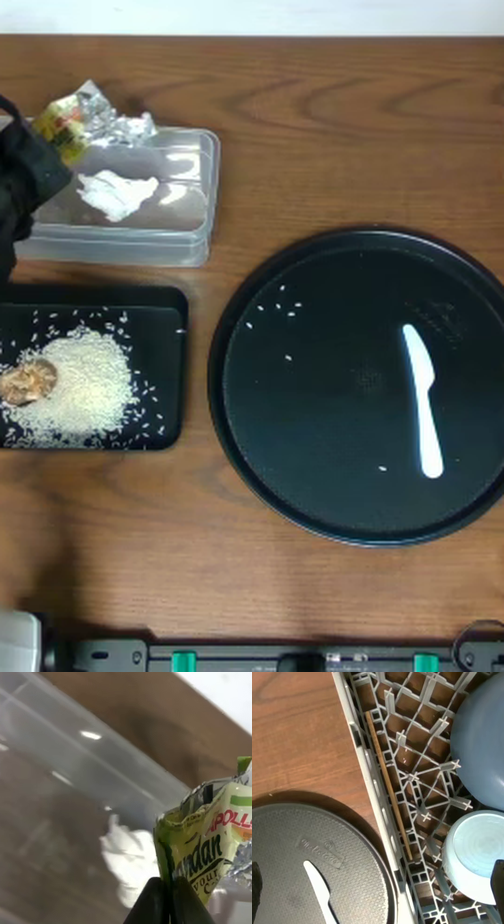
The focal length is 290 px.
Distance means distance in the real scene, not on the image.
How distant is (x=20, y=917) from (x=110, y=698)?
0.230 meters

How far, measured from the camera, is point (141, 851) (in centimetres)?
25.3

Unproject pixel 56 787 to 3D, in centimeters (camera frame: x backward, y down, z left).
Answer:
(-27.1, -0.9, 6.1)

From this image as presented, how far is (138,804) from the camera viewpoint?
0.817 feet

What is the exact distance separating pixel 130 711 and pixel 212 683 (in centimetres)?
12.1

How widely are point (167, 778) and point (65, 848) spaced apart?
4.41 inches

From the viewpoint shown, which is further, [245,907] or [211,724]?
[211,724]

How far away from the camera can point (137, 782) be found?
0.227 m

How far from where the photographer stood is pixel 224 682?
34.9 centimetres

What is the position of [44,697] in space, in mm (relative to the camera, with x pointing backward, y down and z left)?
(-198, -67, 53)

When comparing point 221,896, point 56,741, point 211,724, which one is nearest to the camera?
point 56,741

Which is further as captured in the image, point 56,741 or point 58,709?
point 56,741

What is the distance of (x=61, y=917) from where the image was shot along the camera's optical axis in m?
0.248

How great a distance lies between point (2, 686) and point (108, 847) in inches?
5.61

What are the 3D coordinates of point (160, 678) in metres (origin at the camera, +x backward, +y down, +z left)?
(-0.362, -0.152, -0.045)

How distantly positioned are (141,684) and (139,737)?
2.89 inches

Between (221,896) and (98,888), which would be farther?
(221,896)

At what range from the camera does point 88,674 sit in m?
0.323

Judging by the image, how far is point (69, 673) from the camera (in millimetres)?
314

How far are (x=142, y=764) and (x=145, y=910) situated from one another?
0.147m

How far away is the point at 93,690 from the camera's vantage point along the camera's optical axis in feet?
1.050

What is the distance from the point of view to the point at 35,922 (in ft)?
0.791

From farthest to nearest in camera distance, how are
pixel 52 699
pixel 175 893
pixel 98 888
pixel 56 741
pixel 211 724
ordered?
1. pixel 211 724
2. pixel 98 888
3. pixel 56 741
4. pixel 52 699
5. pixel 175 893
